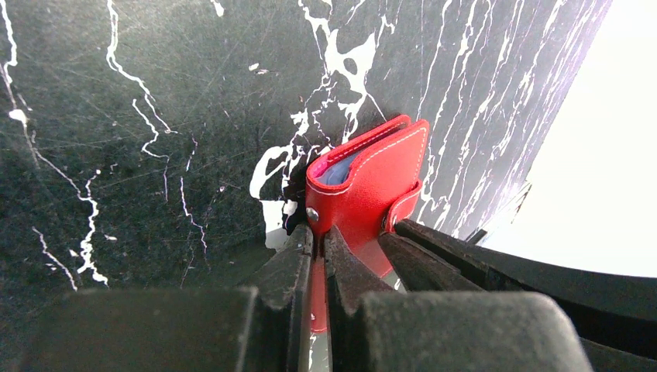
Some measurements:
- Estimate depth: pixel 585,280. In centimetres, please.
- approximately 11.8 cm
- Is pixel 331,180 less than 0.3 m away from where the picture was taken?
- yes
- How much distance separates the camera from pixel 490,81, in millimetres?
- approximately 236 mm
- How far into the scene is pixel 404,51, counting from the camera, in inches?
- approximately 5.7 in
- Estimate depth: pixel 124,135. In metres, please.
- approximately 0.078 m
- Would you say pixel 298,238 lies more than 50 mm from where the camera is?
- yes
